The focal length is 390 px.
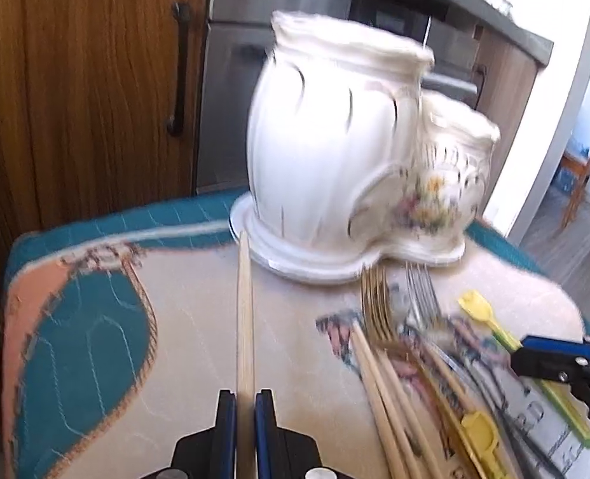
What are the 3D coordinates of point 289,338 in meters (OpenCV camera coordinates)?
(-0.003, 0.053, 0.206)

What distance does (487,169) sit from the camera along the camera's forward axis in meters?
0.236

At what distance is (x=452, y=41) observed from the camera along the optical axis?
2.061 ft

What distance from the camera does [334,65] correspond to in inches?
6.52

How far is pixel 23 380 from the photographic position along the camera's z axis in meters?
0.144

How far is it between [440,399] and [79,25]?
405 mm

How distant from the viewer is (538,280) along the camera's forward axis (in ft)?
1.055

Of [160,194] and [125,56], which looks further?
[160,194]

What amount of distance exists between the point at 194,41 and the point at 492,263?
36.0 cm

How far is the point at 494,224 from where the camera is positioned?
118.2cm

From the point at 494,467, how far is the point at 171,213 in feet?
0.850

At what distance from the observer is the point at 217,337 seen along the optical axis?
0.638ft

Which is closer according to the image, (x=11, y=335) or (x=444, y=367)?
(x=11, y=335)

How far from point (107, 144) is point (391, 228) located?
0.296 meters

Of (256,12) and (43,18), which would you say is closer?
(43,18)

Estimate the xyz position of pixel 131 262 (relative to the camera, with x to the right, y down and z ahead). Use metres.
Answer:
(-0.098, 0.012, 0.221)

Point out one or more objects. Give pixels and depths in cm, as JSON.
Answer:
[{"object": "pale wooden chopstick", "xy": [245, 325], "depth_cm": 14.5}]

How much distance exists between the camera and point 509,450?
170mm
